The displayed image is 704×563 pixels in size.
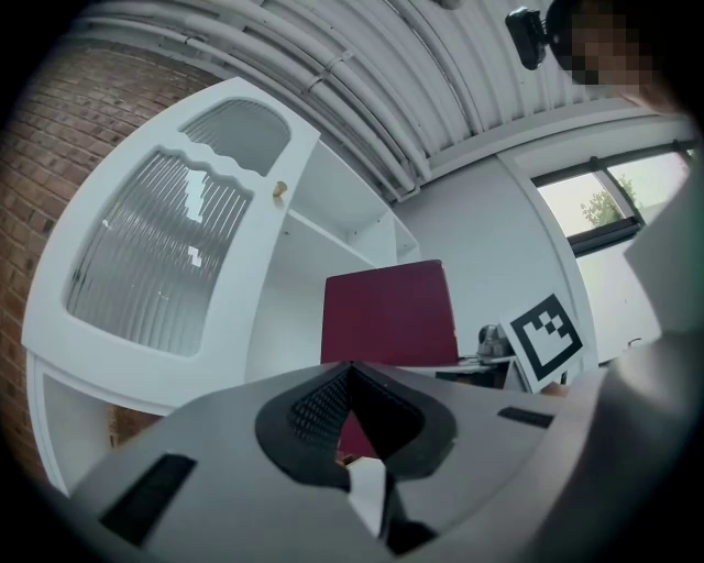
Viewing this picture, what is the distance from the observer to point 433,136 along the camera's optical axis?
1.05 meters

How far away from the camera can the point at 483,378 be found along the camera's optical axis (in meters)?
0.10

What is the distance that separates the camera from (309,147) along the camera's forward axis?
34.1cm

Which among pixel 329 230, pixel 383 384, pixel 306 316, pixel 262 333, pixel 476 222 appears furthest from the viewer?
pixel 476 222

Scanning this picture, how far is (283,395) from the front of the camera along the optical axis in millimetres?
62

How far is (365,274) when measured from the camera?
0.22 m

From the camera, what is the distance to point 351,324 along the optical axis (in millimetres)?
201

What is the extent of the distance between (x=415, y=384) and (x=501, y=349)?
10.1 centimetres

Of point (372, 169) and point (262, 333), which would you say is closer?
point (262, 333)

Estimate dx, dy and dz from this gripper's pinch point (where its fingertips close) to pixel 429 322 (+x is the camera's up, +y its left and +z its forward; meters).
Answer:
(0.009, -0.074, 0.055)

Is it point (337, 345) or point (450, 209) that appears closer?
point (337, 345)

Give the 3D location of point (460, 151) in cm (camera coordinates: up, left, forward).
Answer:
(107.4, -89.0, 101.7)

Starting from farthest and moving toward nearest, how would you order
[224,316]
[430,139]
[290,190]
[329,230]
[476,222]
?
[430,139], [476,222], [329,230], [290,190], [224,316]

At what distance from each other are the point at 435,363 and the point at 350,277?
14.5 centimetres

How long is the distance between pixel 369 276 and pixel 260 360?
1.288ft

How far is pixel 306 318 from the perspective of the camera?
0.53m

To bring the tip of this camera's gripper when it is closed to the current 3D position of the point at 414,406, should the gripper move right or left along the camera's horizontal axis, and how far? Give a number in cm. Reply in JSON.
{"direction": "right", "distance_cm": 1.7}

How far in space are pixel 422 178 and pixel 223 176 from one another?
50.89 inches

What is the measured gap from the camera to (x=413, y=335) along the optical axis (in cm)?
16.6

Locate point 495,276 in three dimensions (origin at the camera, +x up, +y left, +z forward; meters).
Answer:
(0.026, -0.852, 0.810)

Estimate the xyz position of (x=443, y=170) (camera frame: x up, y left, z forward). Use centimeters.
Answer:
(92.2, -76.3, 113.5)

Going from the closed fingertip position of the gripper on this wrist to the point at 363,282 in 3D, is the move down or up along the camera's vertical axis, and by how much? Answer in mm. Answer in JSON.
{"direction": "up", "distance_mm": 52}

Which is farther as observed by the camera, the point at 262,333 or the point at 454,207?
the point at 454,207

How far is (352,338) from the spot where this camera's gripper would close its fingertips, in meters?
0.09

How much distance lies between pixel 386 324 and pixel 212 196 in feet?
0.97

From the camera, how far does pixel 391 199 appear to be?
145.0 cm

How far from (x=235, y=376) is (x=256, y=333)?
0.911 feet
